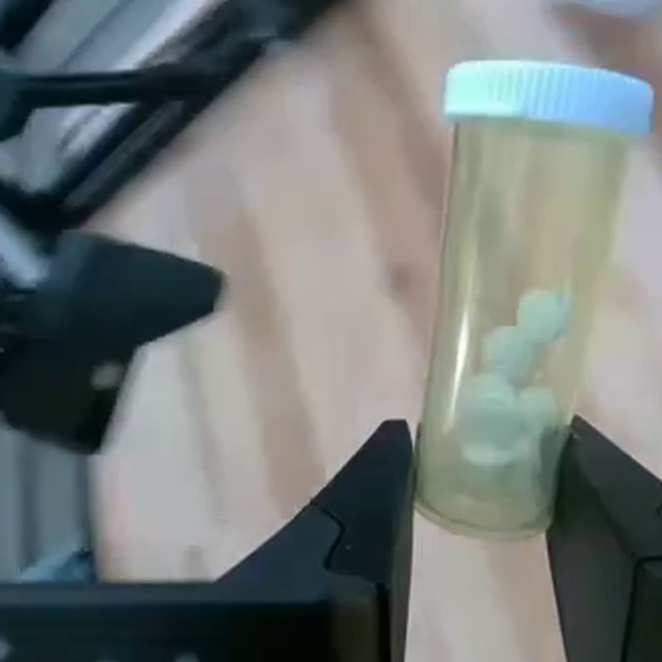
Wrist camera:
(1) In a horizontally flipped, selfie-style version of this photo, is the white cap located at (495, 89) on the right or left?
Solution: Left
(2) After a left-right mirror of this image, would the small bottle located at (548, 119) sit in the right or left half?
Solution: Left
